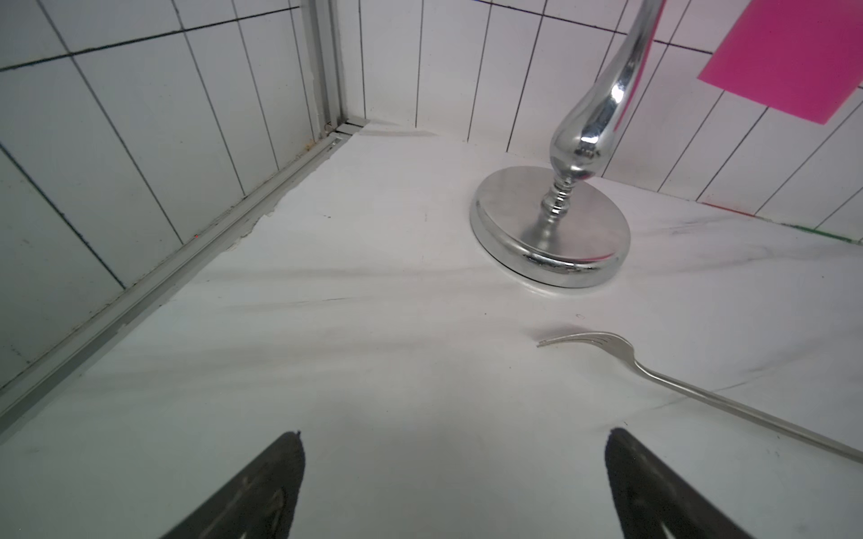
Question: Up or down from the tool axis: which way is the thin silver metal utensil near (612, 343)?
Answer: Down.

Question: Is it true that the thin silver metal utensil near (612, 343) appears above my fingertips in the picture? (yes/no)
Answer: Yes.

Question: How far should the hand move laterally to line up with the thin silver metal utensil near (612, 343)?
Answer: 4.6 in right.

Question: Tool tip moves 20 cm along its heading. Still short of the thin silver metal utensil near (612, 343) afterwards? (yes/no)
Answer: No.

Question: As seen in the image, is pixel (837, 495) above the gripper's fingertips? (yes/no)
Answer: No.

